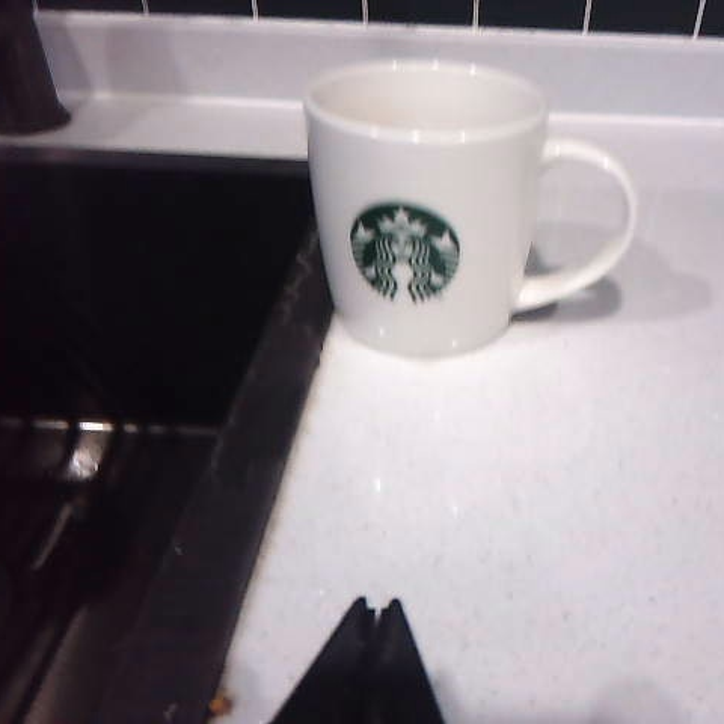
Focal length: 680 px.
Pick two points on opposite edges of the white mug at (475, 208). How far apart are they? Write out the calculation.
Physical size ≈ 11.2 cm
Endpoints: (453, 62), (495, 338)
Apparent size = √((495 − 453)² + (338 − 62)²) = 279 px
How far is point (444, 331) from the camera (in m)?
0.263
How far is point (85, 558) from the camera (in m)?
0.422
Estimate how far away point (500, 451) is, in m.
0.232
